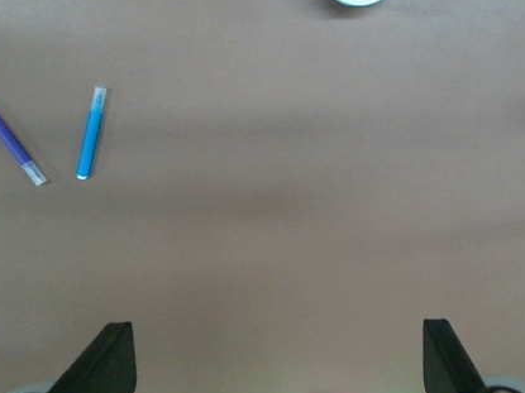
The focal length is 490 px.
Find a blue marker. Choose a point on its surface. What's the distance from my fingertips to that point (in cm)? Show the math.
Where the fingertips would meet: at (279, 329), depth ≈ 16.4 cm
Blue marker: at (96, 111), depth ≈ 65.4 cm
Forward = object depth - fingertip depth = 65.4 - 16.4 = 49.0 cm
Right of the fingertips ≈ -27.7 cm
Down from the fingertips ≈ -11.3 cm
Total distance = √(forward² + right² + down²) = √(49.0² + (-27.7)² + (-11.3)²) = 57.4 cm
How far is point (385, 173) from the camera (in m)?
0.652
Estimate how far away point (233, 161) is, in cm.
66.3
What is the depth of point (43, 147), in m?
0.678
